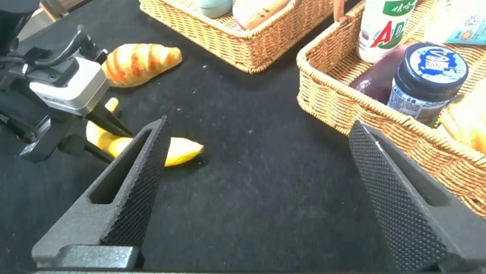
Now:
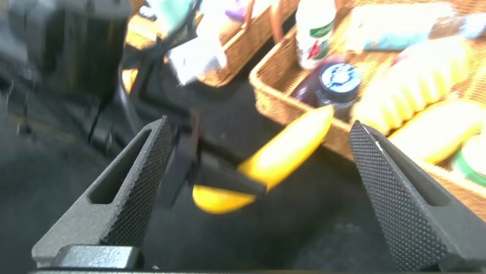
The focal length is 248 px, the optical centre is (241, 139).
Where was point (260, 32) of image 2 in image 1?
[310, 13]
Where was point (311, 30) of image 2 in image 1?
[387, 5]
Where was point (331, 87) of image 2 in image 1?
[423, 75]
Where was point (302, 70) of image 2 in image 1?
[361, 62]
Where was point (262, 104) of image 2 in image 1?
[304, 98]
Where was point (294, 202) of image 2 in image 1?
[340, 233]
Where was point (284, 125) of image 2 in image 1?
[333, 125]
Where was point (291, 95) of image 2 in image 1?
[350, 86]
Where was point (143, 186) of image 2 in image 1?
on the gripper
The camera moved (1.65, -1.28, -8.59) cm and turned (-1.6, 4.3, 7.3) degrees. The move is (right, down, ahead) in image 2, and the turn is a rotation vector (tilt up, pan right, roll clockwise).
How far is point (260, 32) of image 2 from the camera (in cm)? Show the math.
In image 1: (310, 13)
Lens distortion: small
Without the rotation = (310, 13) rotated by (1.6, -4.3, -7.3) degrees = (274, 0)
Parallax in y = 0 - 32 = -32 px
Pixels from centre = 0 - 139 = -139 px
Depth = (focal length · move down - pixels from centre · move ahead) / parallax = (248 · (-1.28) - (-139) · (-8.59)) / (-32) = (-317.44 - 1194.01) / (-32) = -1511.45 / (-32) = 47.2 cm
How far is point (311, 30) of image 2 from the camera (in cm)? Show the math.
In image 1: (387, 5)
Lens distortion: small
Without the rotation = (387, 5) rotated by (1.6, -4.3, -7.3) degrees = (347, -15)
Parallax in y = -15 - 30 = -45 px
Pixels from centre = -15 - 139 = -154 px
Depth = (focal length · move down - pixels from centre · move ahead) / parallax = (248 · (-1.28) - (-154) · (-8.59)) / (-45) = (-317.44 - 1322.86) / (-45) = -1640.3 / (-45) = 36.5 cm
